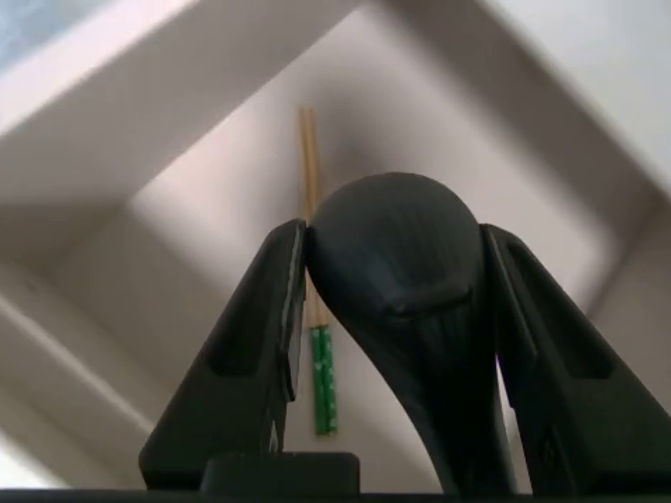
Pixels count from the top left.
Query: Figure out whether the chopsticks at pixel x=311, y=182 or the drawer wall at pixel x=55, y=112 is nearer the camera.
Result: drawer wall
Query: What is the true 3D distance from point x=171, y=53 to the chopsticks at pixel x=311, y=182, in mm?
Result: 138
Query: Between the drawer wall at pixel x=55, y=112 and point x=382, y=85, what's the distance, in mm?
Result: 231
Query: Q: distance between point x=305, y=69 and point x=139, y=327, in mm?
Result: 213
